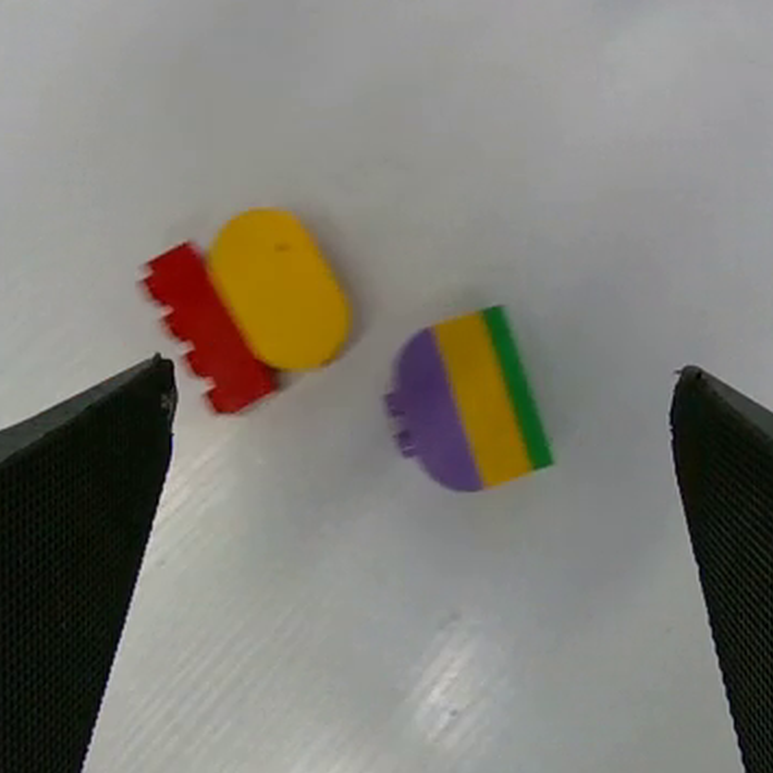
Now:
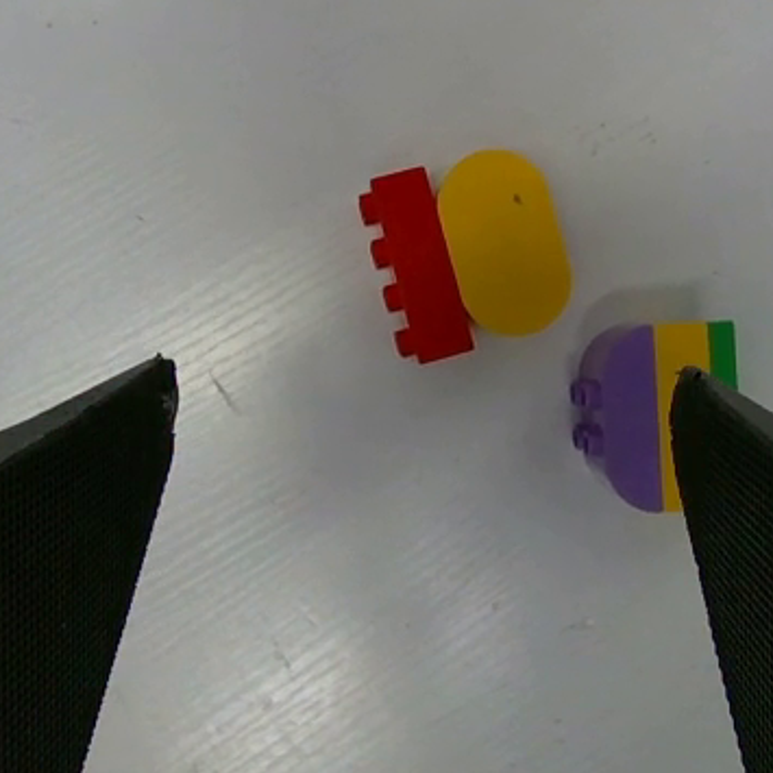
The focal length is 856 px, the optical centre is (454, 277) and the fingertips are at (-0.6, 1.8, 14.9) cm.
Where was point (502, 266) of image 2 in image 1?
[284, 310]
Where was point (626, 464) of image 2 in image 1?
[437, 454]
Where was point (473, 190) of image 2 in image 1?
[239, 250]
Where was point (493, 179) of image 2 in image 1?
[254, 236]
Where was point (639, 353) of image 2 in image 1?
[426, 355]
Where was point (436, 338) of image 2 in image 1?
[242, 389]
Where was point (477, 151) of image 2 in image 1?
[237, 215]
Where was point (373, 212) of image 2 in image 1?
[157, 292]
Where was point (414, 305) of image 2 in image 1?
[214, 366]
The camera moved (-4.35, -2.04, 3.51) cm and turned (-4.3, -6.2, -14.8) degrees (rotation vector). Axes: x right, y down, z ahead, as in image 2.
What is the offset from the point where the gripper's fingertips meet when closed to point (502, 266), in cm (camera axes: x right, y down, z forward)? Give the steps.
Same point in image 1: (284, 310)
Lens distortion: small
Corrected for the turn = (284, 310) rotated by (4.3, 6.2, 14.8) degrees = (383, 214)
Disparity in x = 383 - 502 = -119 px
Pixels from centre = 383 - 454 = -71 px
Depth = (focal length · move right - pixels from centre · move ahead) / disparity = (856 · (-4.35) - (-71) · 3.51) / (-119) = (-3723.6 - (-249.21)) / (-119) = -3474.39 / (-119) = 29.2 cm
Right of the camera = (x - centre x) · depth / focal length = (502 - 454) · 29.2 / 856 = 1.6 cm
Down from the camera = (y - centre y) · depth / focal length = (266 - 277) · 29.2 / 856 = -0.4 cm
Offset = (right, down, depth) - fingertips = (1.6, -0.4, 29.2) - (-0.6, 1.8, 14.9) = (2.2, -2.2, 14.3) cm
Between the fingers? no
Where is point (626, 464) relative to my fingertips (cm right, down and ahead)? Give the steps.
Same point in image 1: (437, 454)
Lens distortion: small
Corrected for the turn = (437, 454) rotated by (4.3, 6.2, 14.8) degrees = (492, 390)
Disparity in x = 492 - 626 = -134 px
Pixels from centre = 492 - 454 = 38 px
Depth = (focal length · move right - pixels from centre · move ahead) / disparity = (856 · (-4.35) - 38 · 3.51) / (-134) = (-3723.6 - 133.38) / (-134) = -3856.98 / (-134) = 28.8 cm
Right of the camera = (x - centre x) · depth / focal length = (626 - 454) · 28.8 / 856 = 5.8 cm
Down from the camera = (y - centre y) · depth / focal length = (464 - 277) · 28.8 / 856 = 6.3 cm
Offset = (right, down, depth) - fingertips = (5.8, 6.3, 28.8) - (-0.6, 1.8, 14.9) = (6.4, 4.5, 13.9) cm
Between the fingers? no
